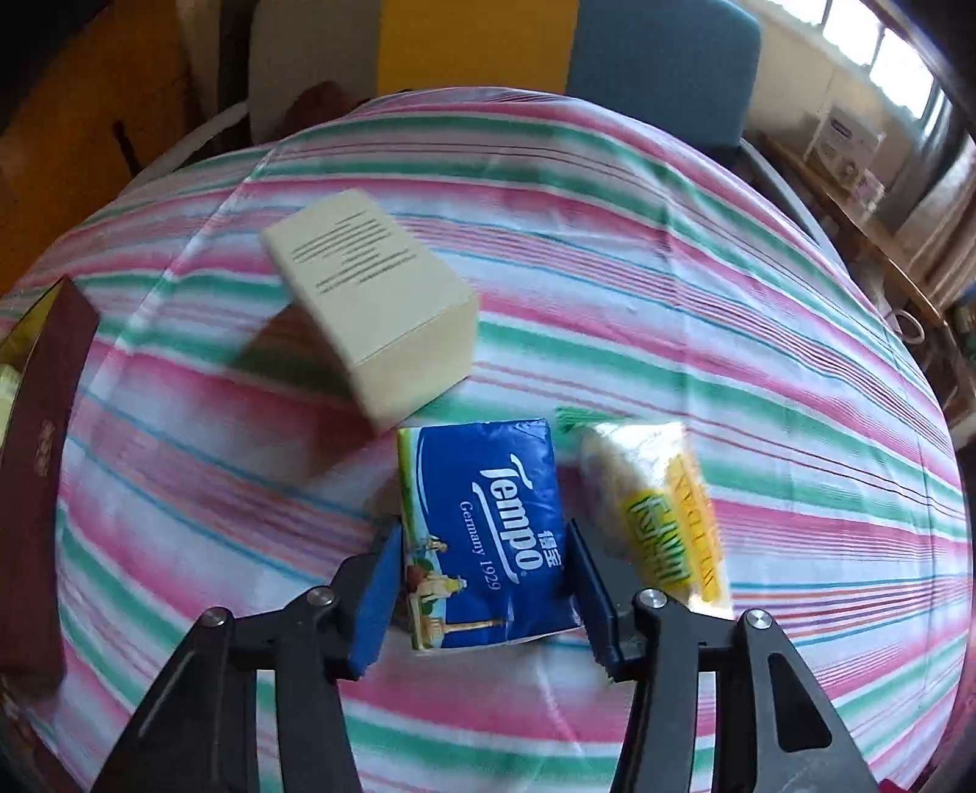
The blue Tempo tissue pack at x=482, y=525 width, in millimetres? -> 46
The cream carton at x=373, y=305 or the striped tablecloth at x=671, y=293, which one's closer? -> cream carton
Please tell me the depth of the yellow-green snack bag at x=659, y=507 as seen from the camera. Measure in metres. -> 0.104
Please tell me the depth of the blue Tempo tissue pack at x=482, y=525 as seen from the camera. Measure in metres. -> 0.099
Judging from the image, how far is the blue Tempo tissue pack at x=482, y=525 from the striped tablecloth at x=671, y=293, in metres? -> 0.159
